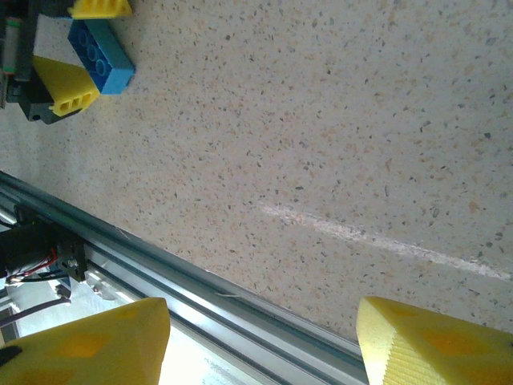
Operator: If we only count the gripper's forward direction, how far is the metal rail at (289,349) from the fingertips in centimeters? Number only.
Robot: 10
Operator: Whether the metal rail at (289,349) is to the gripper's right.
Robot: yes
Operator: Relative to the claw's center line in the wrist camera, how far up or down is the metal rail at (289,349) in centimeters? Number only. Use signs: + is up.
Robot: -15
